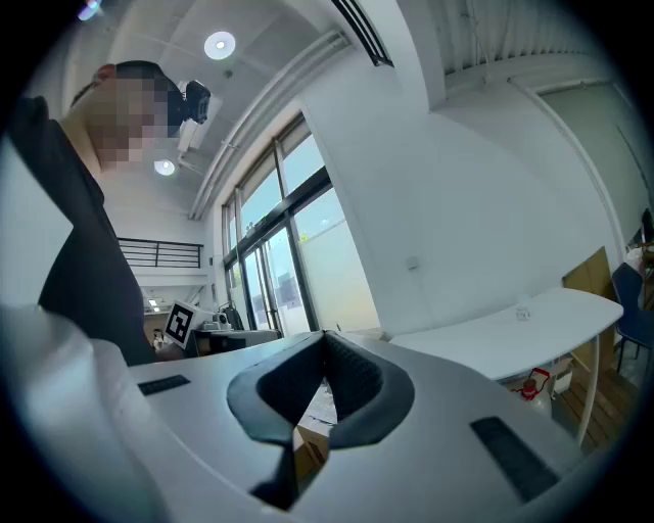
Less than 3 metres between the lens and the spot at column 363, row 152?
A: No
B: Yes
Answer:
B: Yes
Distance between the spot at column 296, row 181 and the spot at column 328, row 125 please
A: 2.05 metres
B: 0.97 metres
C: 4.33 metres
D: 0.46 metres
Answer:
B: 0.97 metres
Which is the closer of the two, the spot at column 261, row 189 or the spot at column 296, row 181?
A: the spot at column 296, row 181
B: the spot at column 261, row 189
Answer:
A: the spot at column 296, row 181
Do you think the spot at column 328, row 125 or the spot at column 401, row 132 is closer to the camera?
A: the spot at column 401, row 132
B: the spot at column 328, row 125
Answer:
A: the spot at column 401, row 132
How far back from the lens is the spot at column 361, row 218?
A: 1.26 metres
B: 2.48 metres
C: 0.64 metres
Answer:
A: 1.26 metres
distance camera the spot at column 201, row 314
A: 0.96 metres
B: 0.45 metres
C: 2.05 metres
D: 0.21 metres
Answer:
D: 0.21 metres
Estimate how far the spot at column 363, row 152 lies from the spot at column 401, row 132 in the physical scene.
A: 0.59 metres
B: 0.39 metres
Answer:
B: 0.39 metres
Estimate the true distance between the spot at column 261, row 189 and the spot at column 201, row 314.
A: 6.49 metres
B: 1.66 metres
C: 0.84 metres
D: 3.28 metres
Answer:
D: 3.28 metres
